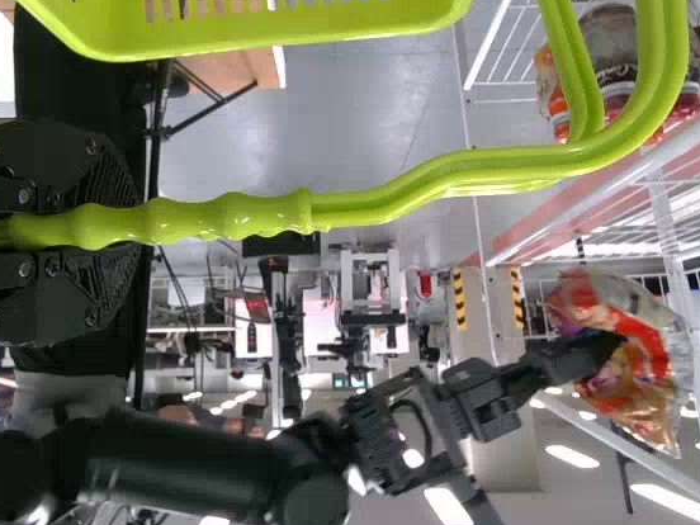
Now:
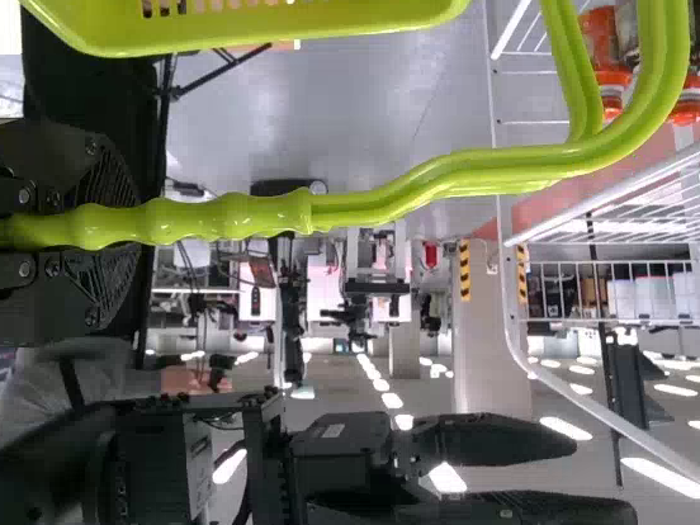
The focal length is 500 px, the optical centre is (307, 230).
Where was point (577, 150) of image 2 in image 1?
moved
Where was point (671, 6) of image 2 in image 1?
moved
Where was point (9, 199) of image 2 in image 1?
on the gripper
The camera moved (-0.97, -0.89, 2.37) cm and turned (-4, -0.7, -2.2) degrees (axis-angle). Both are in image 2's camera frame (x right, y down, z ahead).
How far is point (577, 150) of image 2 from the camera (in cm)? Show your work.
Match in image 1: it moved, so can't triangulate
Estimated depth: about 17.2 cm
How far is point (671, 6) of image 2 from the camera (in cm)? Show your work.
Match in image 1: it moved, so can't triangulate
Estimated depth: about 16.5 cm
